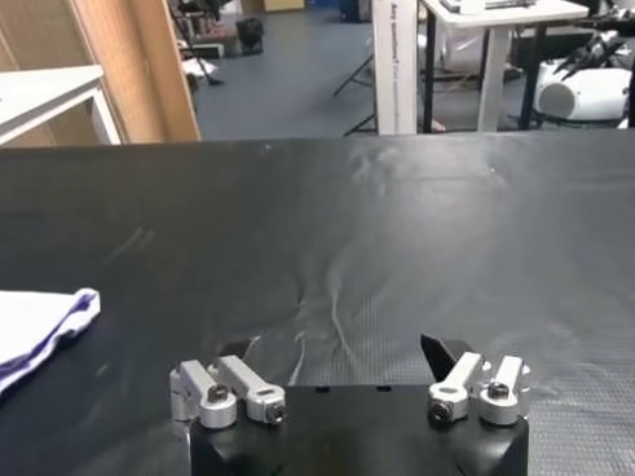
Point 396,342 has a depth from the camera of 11.4 in.
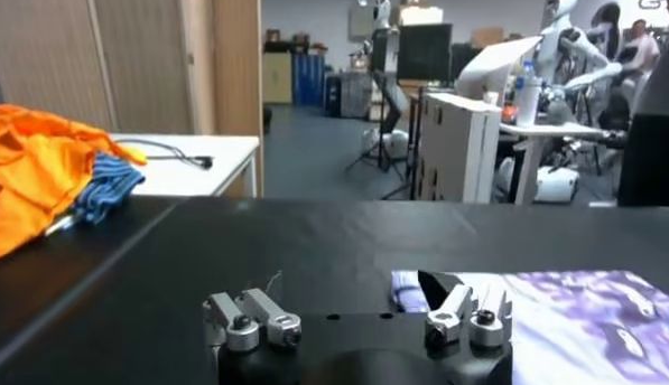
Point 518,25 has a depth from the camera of 232.6 in.
